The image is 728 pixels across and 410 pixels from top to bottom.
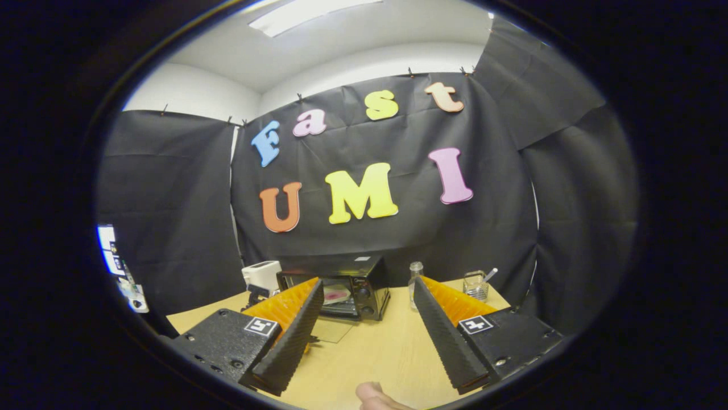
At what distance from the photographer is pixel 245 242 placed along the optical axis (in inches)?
43.76

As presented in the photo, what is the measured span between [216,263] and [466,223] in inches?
59.61

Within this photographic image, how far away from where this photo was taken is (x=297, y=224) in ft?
3.25

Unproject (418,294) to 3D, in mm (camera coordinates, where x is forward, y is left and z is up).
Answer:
(130, -42, -79)

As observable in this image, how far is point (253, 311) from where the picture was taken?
0.08 metres

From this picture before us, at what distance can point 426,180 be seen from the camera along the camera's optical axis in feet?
2.72

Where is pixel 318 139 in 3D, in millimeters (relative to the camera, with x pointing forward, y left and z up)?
(991, 282, 460)

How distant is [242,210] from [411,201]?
1.13 meters

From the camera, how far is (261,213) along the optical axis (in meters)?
1.06

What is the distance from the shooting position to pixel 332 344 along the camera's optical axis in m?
0.37

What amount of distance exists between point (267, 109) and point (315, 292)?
2.15 m

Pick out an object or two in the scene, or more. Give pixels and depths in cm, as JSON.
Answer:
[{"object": "oven", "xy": [342, 290], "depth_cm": 66.8}]

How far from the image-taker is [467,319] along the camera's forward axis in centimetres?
7.0

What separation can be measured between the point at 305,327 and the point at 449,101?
1.20 m

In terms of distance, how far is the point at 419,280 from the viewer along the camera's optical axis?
138 mm

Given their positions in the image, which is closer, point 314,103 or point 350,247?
point 350,247

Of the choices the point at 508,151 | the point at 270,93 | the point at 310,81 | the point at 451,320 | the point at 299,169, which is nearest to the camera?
the point at 451,320

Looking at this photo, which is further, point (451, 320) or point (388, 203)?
point (388, 203)
